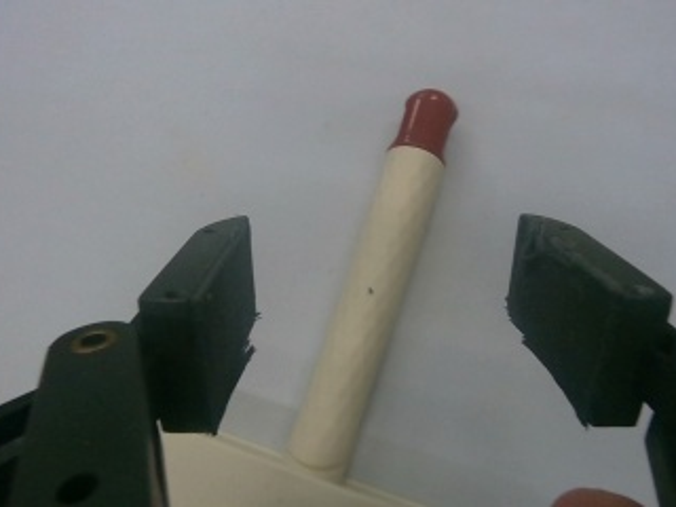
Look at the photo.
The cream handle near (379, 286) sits 16.7 cm from the camera.
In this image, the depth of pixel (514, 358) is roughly 16.5 cm.
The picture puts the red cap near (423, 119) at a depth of 18.6 cm.
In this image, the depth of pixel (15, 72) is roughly 23.7 cm.
